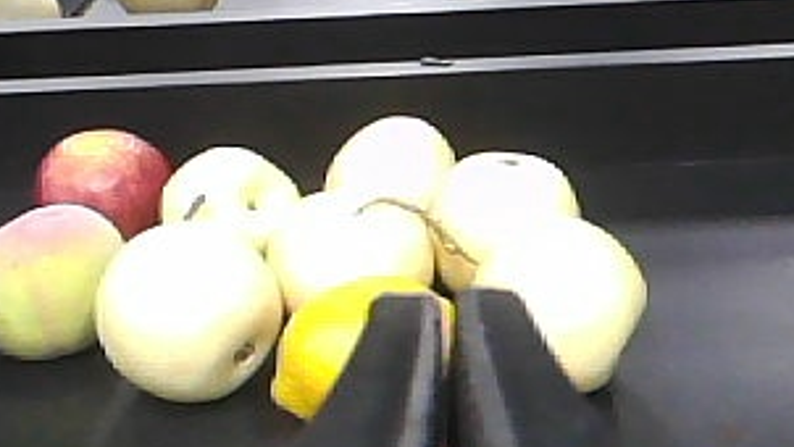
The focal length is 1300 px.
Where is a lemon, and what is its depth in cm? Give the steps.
Location: (316, 345)
Endpoints: (272, 395), (388, 277)
Size in the image = √((388 − 272)² + (395 − 277)²) = 165 px
Actual size ≈ 7.2 cm
Distance = focal length × actual size ÷ size in the image = 1300 × 7.2 ÷ 165 = 56.7 cm
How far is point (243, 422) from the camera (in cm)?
60.2
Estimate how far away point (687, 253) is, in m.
0.72
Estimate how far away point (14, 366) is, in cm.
65.6
